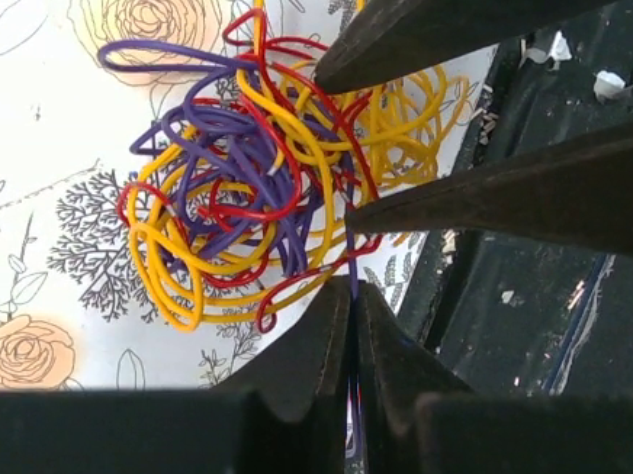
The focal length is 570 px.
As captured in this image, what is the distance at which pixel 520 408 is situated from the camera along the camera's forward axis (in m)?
0.033

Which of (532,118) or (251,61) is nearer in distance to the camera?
(251,61)

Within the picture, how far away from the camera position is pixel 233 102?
6.53 inches

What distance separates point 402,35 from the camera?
0.109 m

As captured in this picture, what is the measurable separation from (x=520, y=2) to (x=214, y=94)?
3.62 inches

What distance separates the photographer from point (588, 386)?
0.826ft

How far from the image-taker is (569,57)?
0.202 meters

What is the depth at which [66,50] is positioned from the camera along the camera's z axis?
0.152m

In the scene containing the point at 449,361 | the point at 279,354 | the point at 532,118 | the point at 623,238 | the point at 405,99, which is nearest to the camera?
the point at 623,238

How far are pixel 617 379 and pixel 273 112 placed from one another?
0.213m

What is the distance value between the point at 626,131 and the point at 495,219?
0.024 metres

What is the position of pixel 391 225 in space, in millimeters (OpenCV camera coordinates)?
(15, -2, 112)

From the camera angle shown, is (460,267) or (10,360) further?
(460,267)

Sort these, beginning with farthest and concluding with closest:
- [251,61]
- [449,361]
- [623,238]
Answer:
[449,361] → [251,61] → [623,238]

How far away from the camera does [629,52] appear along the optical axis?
0.683 feet

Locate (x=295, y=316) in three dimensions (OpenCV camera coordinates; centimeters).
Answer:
(-0.7, 2.7, 19.6)

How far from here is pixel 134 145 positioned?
164mm

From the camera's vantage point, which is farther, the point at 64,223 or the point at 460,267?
the point at 460,267

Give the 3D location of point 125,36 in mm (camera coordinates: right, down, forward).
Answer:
(-51, -54, 155)

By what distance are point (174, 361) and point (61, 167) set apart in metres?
0.070

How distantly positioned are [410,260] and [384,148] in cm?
5.5

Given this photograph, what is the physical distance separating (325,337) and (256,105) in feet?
0.226

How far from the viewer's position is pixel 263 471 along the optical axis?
0.122 feet
